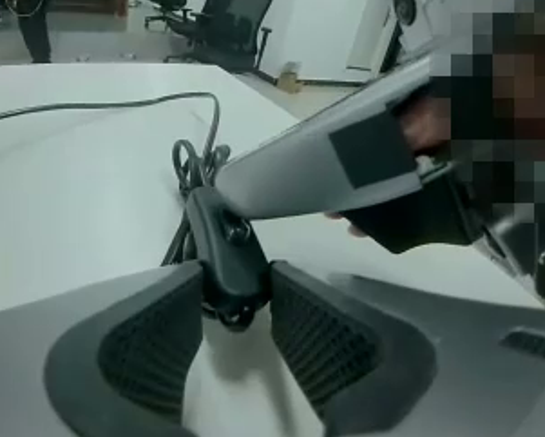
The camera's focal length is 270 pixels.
The camera's distance to the point at 221,93 comes out to 33.1 cm.
As the crow flies, the point at 392,131 to the point at 24,287 is 16.4 cm.
The range from the camera to the point at 279,303 is 11.0 cm.
The estimated depth of the point at 198,57 from the camera is 179.2 cm.
The distance from the camera to the point at 66,42 is 201.0 cm.
The z-distance from the camera to the point at 24,287 is 10.0 cm.
Relative to the camera, the point at 294,231 sits at a depth of 18.9 cm.
The point at 392,131 has a depth from the camera of 8.2 cm.
